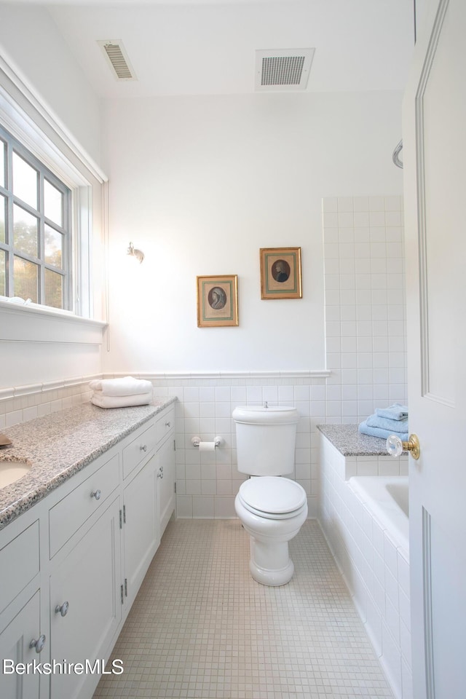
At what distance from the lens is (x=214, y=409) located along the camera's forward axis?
78.1 inches

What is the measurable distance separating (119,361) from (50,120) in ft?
4.55

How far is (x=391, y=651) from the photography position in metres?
1.00

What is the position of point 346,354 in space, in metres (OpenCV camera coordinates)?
(0.78, 0.04, 1.97)

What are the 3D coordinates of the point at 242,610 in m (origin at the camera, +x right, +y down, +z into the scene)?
(0.04, 1.15, 1.27)

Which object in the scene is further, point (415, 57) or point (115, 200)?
point (115, 200)

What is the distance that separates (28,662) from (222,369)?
1532mm

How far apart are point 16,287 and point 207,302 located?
3.45ft

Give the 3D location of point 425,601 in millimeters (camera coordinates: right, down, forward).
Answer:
(420, 548, 630)

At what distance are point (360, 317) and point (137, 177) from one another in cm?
182

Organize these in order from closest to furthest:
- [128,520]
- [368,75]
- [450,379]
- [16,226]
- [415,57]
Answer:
[450,379] → [415,57] → [128,520] → [16,226] → [368,75]

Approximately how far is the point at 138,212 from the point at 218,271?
698mm

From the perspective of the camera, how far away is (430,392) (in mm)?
632

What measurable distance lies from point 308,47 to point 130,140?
123cm

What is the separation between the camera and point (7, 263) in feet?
4.49

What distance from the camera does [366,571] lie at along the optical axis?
120 cm

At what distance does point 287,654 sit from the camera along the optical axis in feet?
3.59

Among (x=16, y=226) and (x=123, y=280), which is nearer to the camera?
(x=16, y=226)

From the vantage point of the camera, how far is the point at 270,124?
1977 mm

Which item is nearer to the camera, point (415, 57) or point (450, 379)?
point (450, 379)

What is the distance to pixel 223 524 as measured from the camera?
1904 millimetres

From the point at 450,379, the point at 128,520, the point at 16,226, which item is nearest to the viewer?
the point at 450,379

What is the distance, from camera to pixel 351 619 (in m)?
1.24
